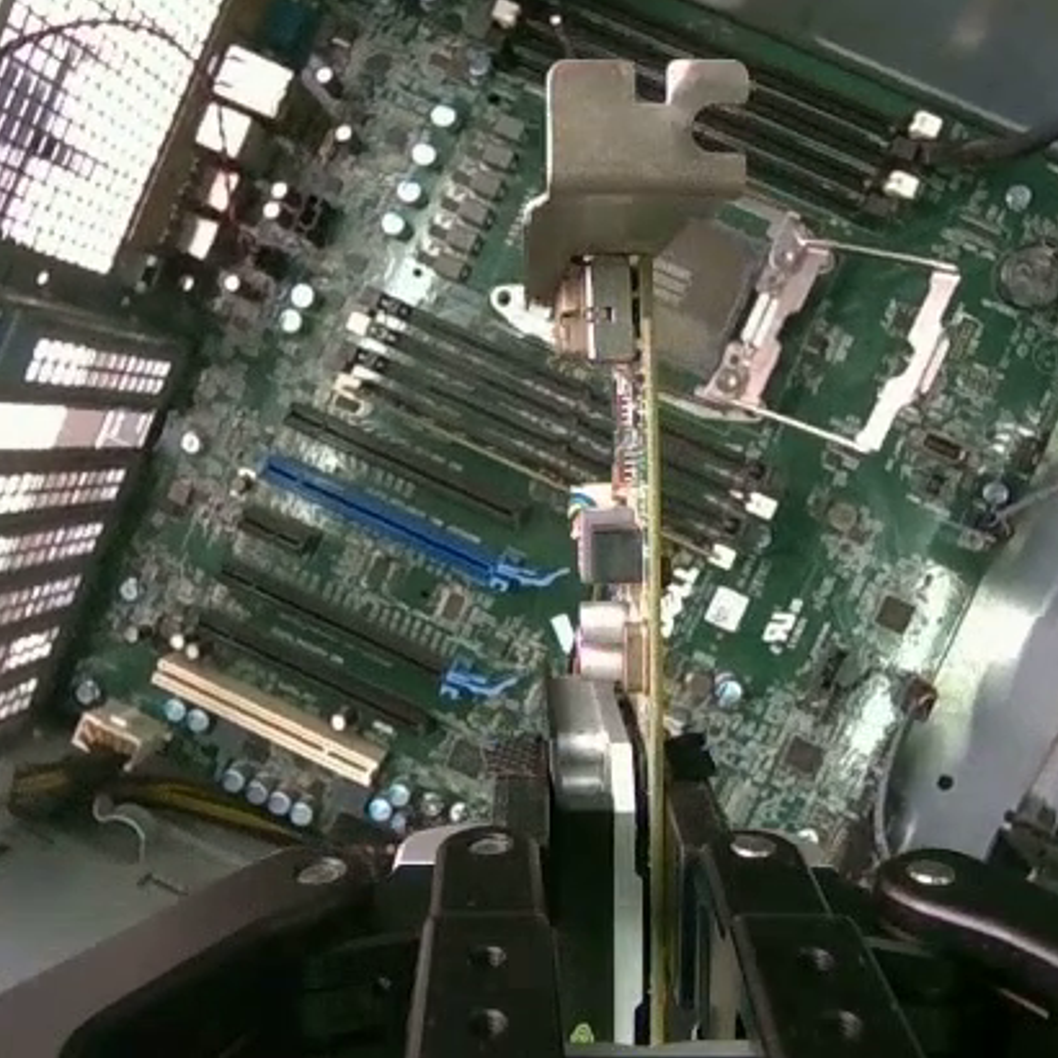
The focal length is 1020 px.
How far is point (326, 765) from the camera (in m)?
0.35
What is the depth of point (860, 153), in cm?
34.3
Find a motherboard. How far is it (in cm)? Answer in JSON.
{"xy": [339, 612], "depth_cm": 36.2}
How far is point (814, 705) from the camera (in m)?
0.35
